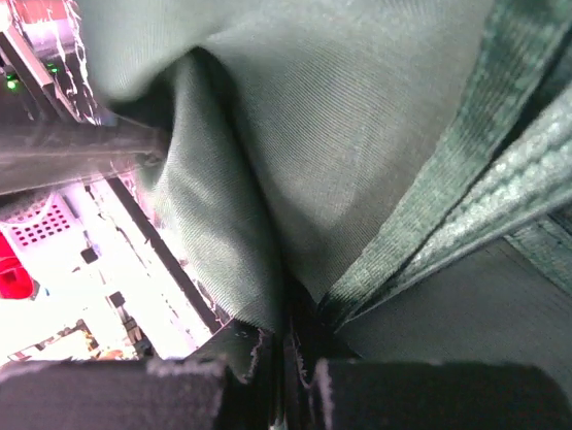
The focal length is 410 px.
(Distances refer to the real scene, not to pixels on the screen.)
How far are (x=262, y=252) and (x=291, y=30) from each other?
0.050m

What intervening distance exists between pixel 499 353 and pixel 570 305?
0.069 ft

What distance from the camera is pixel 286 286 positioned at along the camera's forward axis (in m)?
0.113

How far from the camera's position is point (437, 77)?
0.065m

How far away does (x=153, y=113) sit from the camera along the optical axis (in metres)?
0.108

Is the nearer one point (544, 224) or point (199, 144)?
point (544, 224)

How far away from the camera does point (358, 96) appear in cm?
7.8

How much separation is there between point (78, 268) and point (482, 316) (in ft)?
2.860

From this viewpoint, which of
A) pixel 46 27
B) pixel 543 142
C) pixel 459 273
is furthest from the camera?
pixel 46 27

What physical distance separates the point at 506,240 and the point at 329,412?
0.171 feet

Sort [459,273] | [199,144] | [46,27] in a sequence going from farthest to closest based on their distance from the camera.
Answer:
[46,27]
[199,144]
[459,273]

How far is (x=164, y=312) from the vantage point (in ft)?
1.400

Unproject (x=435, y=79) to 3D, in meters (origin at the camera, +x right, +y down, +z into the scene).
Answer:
(0.024, -0.022, 0.065)

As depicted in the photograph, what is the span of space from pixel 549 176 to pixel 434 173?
0.017 m

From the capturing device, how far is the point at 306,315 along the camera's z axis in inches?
4.01

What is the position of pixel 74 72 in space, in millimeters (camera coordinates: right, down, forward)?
(-133, -90, 256)

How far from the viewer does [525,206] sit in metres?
0.061

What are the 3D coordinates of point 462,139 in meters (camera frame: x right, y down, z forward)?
(0.028, -0.012, 0.065)

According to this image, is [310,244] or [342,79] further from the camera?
[310,244]

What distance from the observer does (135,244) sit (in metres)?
0.365

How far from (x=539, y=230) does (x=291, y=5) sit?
0.058m

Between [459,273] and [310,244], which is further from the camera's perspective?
[310,244]

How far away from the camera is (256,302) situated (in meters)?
0.096
